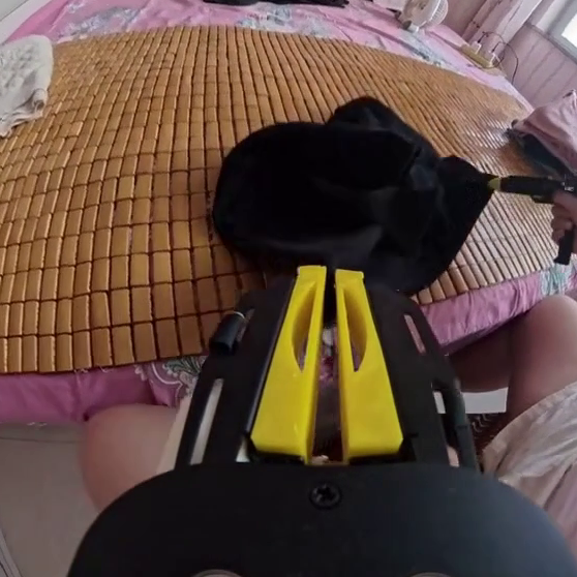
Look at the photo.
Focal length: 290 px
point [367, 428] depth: 6.4 cm
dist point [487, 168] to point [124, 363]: 86.4 cm
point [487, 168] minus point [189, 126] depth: 13.1 cm
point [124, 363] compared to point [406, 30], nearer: point [124, 363]
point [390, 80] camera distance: 70.3 cm
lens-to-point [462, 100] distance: 77.3 cm
